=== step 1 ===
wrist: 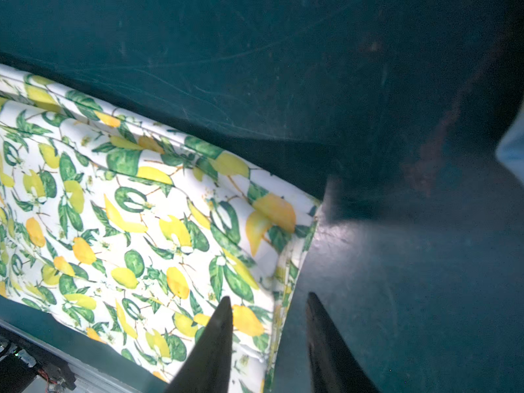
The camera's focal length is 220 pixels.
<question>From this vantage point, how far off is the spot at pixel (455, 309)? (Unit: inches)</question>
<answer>roughly 4.3 inches</answer>
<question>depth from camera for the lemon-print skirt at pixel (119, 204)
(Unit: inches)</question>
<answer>roughly 5.3 inches</answer>
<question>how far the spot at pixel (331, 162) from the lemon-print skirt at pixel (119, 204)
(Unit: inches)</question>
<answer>roughly 5.0 inches</answer>
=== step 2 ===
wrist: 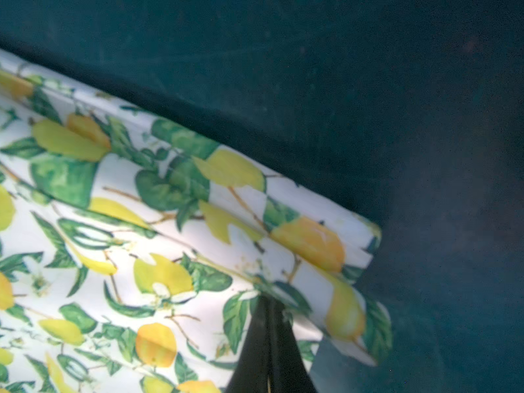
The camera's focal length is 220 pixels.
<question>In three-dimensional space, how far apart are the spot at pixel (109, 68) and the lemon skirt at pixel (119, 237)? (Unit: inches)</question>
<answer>roughly 2.4 inches</answer>
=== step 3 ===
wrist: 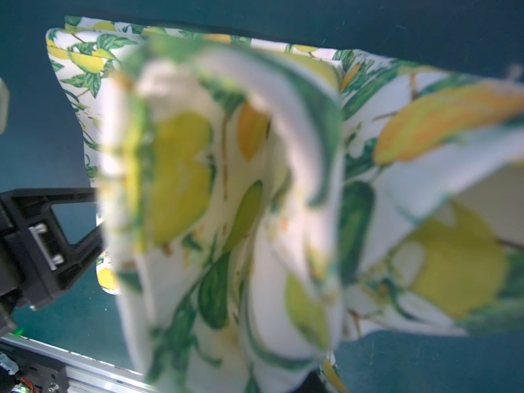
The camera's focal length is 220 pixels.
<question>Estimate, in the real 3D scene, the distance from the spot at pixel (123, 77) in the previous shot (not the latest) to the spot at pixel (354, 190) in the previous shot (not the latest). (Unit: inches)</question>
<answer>roughly 3.3 inches</answer>
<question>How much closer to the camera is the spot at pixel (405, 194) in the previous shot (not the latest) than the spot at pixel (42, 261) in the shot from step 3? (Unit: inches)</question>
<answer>2.2 inches</answer>
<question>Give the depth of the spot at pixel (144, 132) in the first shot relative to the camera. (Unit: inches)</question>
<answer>roughly 4.7 inches</answer>
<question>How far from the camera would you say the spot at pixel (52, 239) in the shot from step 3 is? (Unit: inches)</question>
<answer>roughly 5.1 inches</answer>
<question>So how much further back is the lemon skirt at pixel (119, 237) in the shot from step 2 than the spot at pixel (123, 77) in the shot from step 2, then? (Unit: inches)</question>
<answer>roughly 0.9 inches</answer>
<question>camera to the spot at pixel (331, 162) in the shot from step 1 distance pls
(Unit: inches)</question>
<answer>roughly 3.9 inches</answer>
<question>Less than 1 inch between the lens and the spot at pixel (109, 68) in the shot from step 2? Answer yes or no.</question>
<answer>no</answer>
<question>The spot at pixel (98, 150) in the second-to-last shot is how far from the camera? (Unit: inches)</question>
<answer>roughly 3.4 inches</answer>
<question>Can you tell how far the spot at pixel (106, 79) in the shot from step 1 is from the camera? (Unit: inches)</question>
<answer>roughly 4.8 inches</answer>
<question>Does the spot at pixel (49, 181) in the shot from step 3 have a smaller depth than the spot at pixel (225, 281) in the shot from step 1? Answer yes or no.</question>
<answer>no</answer>
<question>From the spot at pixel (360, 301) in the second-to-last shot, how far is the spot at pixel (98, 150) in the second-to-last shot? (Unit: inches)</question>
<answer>roughly 4.5 inches</answer>
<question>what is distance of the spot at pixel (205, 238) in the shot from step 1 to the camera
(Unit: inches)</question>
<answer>roughly 4.7 inches</answer>
